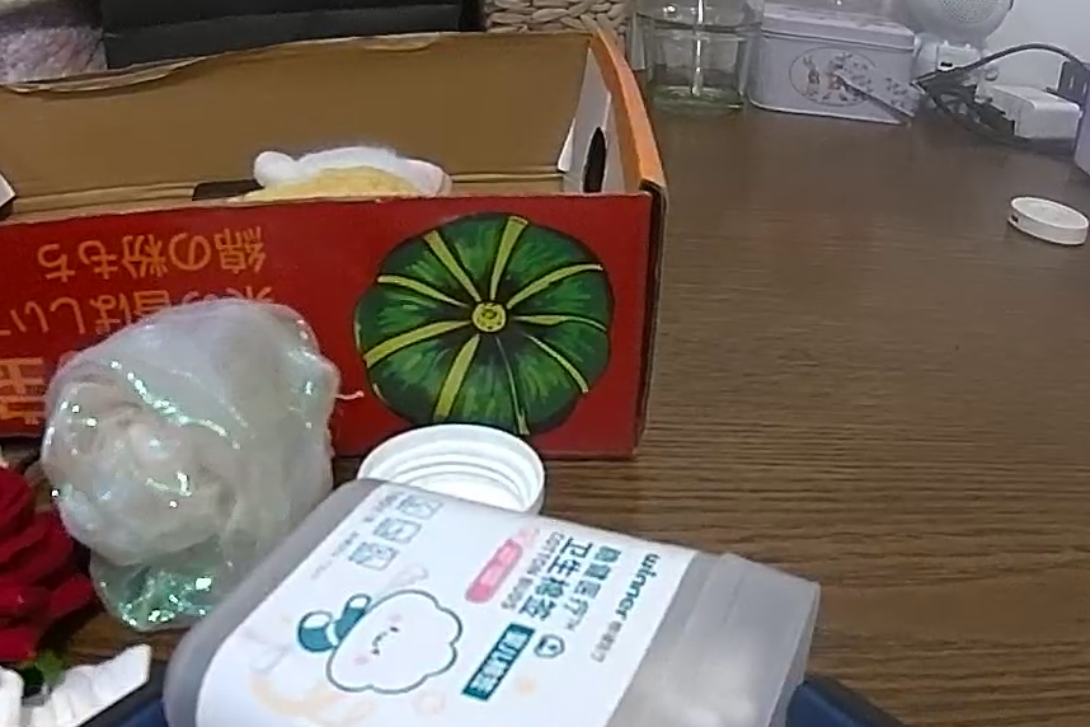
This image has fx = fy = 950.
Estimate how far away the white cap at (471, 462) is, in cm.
22.6
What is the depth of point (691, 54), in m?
0.547
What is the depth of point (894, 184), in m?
0.438
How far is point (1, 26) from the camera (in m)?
0.580
